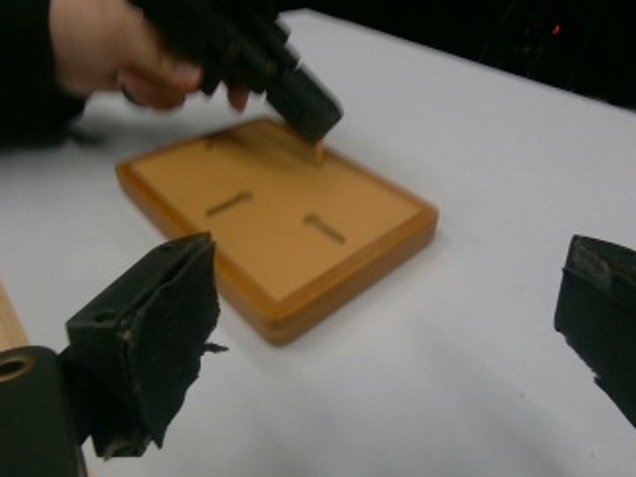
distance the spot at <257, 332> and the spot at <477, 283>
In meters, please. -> approx 0.119 meters
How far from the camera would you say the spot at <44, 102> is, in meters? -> It's roughly 0.306 meters from the lens.
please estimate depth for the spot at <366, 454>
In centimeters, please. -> Close to 16.2 centimeters.
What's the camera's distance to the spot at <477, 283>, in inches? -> Roughly 9.0 inches.
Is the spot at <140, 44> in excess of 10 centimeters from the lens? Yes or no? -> yes
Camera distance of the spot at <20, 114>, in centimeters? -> Roughly 31.3 centimeters.
